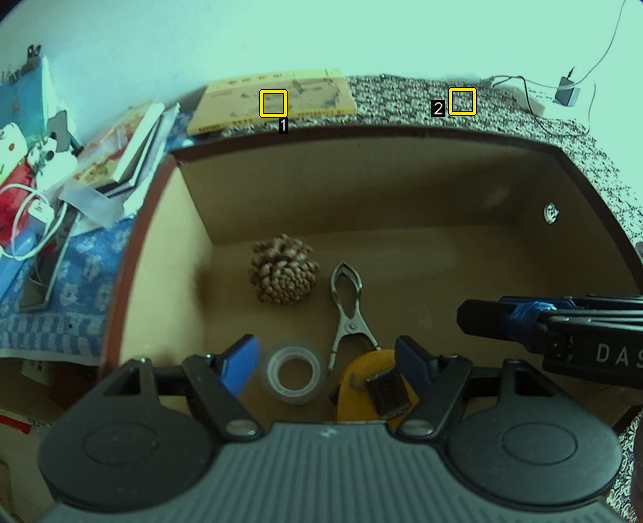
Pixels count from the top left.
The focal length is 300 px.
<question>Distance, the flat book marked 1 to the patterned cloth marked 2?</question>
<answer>33.7 cm</answer>
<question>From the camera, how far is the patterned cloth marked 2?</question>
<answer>45.2 cm</answer>
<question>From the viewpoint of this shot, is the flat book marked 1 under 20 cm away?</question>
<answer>no</answer>
